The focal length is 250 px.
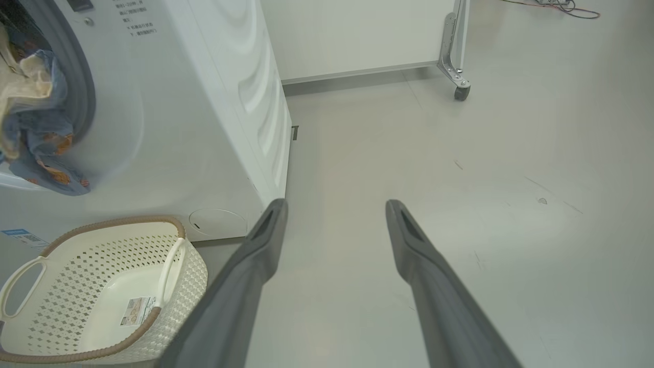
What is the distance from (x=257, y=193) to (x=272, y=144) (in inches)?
5.96

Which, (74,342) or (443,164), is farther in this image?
(443,164)

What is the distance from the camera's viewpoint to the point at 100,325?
17.85 inches

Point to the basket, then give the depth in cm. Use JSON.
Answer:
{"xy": [77, 261], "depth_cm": 45.4}

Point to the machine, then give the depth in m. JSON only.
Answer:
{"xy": [204, 128], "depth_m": 0.322}

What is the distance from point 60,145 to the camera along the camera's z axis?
336mm

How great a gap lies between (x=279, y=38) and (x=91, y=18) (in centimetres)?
60.9

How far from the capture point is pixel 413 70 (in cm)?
99.4

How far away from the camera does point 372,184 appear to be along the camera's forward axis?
618 millimetres

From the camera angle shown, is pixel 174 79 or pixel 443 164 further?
pixel 443 164

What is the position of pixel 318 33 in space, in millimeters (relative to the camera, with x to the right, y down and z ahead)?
(-19, -464, 777)

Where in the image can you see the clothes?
(36, 132)

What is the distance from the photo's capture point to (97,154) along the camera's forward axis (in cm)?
36.2

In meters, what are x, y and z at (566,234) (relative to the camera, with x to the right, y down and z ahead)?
(0.475, 0.101, 0.474)

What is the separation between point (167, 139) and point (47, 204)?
11.48 inches

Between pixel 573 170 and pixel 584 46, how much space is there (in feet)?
2.84

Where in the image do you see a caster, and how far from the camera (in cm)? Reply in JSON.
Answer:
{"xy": [462, 93], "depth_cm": 81.1}

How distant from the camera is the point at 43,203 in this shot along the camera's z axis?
1.332ft

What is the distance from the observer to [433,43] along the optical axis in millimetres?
844

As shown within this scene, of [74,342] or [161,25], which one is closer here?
[161,25]

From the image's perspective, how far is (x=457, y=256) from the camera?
47.3cm
